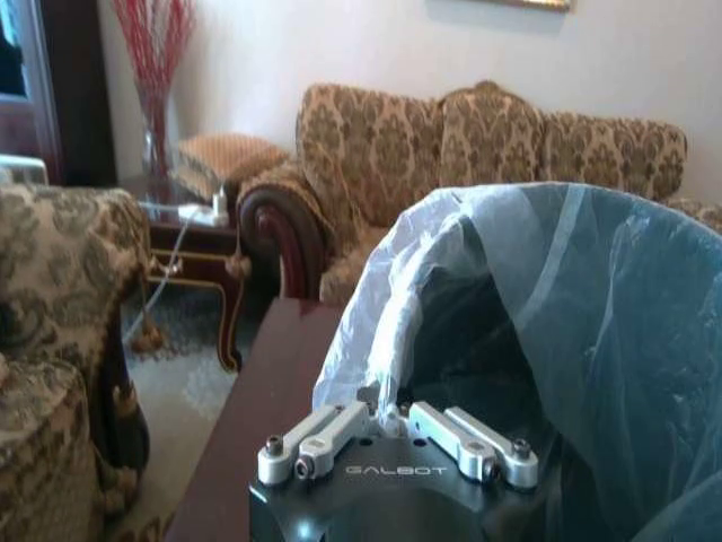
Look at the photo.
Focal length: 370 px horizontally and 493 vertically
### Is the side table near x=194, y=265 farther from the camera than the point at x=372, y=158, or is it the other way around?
the point at x=372, y=158

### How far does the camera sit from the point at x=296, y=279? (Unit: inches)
54.0 in

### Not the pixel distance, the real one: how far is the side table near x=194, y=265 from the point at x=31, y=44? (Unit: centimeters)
114.4 cm

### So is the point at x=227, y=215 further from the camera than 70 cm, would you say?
yep

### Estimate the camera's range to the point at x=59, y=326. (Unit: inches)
31.8 in

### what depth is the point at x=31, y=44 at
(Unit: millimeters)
1647 mm

